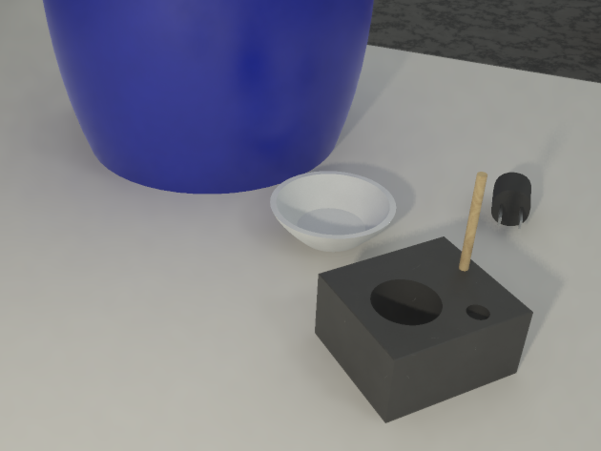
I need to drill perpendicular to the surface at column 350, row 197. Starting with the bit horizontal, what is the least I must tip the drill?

40 deg.

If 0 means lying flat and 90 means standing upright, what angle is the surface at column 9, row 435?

0 deg.

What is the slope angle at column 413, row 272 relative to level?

0 deg.

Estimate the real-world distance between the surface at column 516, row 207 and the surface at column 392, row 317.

147 millimetres.

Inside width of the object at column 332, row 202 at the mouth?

73 millimetres.

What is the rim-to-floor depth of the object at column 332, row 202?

19 millimetres.

